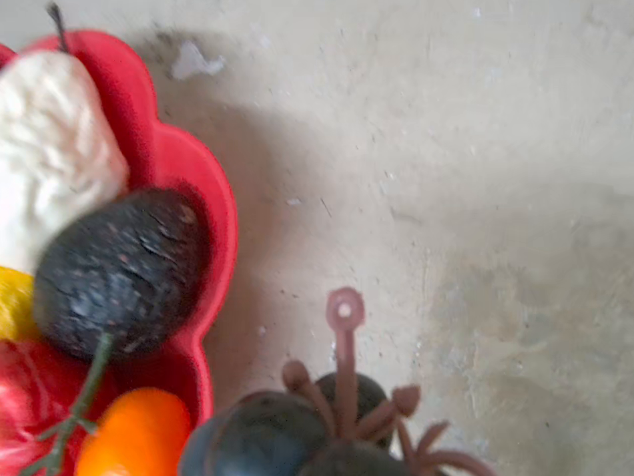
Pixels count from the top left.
Operator: Considering only width, is the dark pebbled avocado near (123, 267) too wide to pass between fingers opened to 5 inches? Yes or no?
Robot: no
Operator: For horizontal centring in the photo, must the dark pebbled avocado travel left or right?
Robot: right
